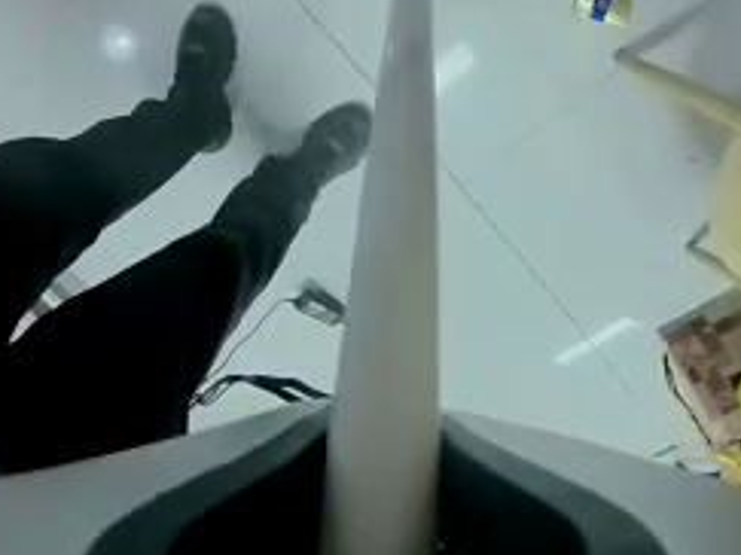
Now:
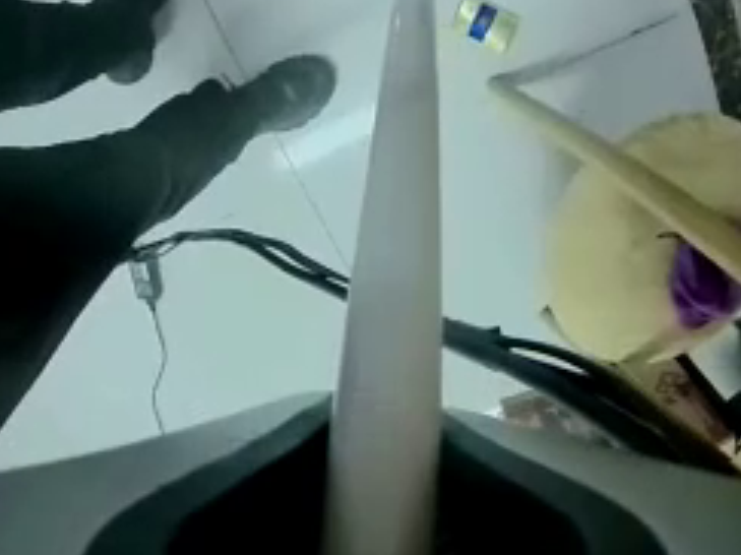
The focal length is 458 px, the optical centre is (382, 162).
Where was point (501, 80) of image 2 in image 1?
[624, 54]
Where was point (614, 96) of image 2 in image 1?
[727, 52]
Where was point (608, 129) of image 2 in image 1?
[723, 74]
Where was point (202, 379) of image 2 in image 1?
hidden
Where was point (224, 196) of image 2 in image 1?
hidden
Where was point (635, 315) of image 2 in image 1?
out of view
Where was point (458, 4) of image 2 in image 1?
out of view
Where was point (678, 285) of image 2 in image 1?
out of view
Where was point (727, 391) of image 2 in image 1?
out of view
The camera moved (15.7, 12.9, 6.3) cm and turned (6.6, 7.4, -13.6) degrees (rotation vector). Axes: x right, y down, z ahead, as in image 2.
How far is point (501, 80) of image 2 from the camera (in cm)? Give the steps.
In image 1: (624, 54)
Lens distortion: too large to triangulate
Depth by eye ≈ 75.7 cm
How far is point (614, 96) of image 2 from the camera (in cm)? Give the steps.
In image 1: (727, 52)
Lens distortion: too large to triangulate
Depth by eye ≈ 77.3 cm
